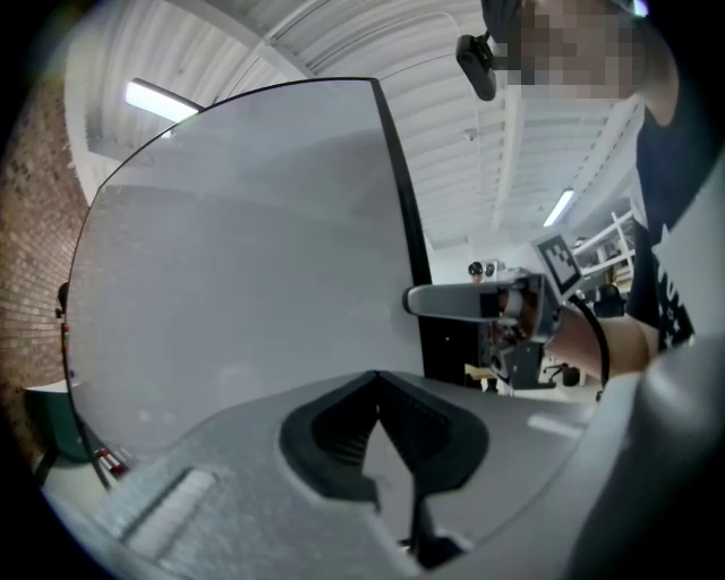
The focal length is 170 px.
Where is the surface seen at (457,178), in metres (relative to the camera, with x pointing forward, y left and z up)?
(1.811, -1.173, 1.402)

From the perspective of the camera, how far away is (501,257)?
288.5 cm

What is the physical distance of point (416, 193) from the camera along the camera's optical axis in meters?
2.12

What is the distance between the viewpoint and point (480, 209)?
242.3 cm

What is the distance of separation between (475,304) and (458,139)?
6.769 feet

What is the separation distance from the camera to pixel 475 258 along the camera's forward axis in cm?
317.1

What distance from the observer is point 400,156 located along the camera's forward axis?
0.635 feet

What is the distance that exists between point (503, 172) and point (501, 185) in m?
0.27

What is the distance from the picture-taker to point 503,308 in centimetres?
11.8

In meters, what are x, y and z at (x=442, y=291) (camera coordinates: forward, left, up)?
(0.134, -0.064, -0.003)

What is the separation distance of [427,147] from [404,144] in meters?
0.25

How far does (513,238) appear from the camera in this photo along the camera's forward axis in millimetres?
2774

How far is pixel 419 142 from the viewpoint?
1.34 metres

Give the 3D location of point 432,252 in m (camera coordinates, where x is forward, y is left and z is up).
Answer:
(3.745, -1.542, 0.829)

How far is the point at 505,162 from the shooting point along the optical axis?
4.462 ft
